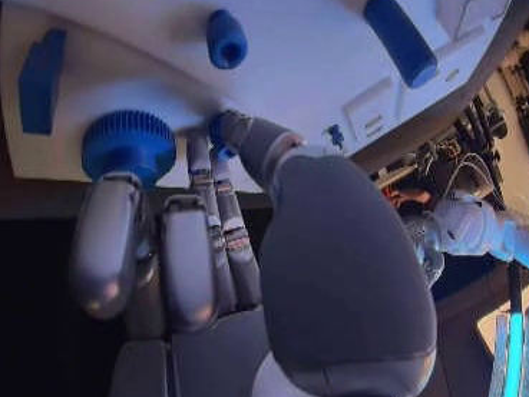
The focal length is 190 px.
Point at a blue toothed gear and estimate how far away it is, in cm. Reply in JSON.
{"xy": [129, 144], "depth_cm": 8.3}
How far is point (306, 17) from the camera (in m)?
0.07
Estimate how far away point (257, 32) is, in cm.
6.9
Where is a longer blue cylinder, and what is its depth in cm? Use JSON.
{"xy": [400, 37], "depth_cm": 5.8}
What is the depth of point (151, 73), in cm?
6.7
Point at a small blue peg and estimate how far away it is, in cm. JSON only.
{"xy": [228, 40], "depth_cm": 5.2}
